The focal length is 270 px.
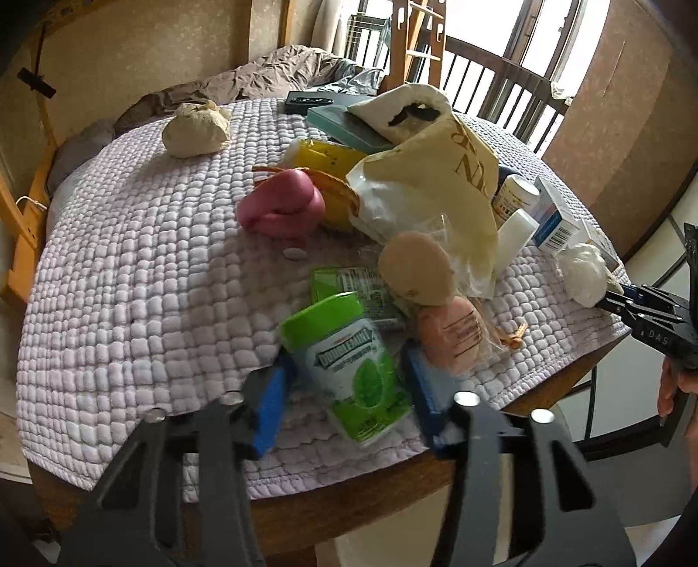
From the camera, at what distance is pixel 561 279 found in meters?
0.189

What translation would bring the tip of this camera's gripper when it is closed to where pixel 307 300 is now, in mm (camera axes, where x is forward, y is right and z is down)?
(11, -20, -26)

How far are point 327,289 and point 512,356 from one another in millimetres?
122

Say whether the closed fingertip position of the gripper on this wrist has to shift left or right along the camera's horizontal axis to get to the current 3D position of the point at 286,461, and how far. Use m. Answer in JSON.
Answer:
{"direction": "left", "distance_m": 0.025}

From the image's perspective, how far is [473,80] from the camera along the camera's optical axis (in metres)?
1.390

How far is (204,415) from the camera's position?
0.066m

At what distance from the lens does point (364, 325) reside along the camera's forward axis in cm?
10.3

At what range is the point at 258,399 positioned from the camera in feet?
0.248

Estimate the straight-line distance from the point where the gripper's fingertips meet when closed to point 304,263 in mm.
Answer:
58

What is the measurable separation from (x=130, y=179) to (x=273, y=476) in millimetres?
268

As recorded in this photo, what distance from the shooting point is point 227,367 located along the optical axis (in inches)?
4.53

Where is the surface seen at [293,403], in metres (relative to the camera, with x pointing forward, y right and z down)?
(0.112, -0.023, 0.054)

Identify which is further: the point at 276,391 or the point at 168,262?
the point at 168,262

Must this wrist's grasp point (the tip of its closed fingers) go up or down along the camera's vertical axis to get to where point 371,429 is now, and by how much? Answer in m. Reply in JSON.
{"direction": "down", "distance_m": 0.023}

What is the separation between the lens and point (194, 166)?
195 mm

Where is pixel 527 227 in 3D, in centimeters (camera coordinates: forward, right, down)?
(14.5, 12.1, -3.8)

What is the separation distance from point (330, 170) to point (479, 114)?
210.1 centimetres

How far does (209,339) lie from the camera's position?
0.396ft

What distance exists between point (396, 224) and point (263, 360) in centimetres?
9.3

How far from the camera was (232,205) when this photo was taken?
0.173 m

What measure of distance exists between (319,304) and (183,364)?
7.8 centimetres

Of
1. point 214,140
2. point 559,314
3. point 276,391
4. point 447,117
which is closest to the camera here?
point 276,391

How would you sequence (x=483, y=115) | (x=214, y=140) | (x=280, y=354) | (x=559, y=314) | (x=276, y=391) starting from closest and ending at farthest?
(x=276, y=391) → (x=280, y=354) → (x=559, y=314) → (x=214, y=140) → (x=483, y=115)

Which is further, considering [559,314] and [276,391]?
[559,314]

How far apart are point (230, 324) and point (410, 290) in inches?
3.54

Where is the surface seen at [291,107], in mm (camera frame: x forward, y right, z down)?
(263, -64, -212)

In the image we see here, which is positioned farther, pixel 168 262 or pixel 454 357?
pixel 168 262
